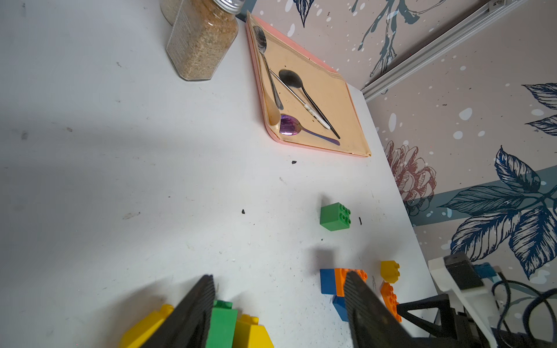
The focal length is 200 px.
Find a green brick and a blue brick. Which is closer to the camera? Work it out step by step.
Green brick: at (335, 213), depth ≈ 32.9 cm
Blue brick: at (327, 273), depth ≈ 29.5 cm
Depths: 29.5 < 32.9
Answer: blue brick
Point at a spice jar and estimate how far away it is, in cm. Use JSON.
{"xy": [204, 34], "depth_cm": 20.7}
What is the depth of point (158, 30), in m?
0.258
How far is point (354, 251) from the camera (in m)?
0.386
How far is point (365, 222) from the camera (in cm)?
45.1
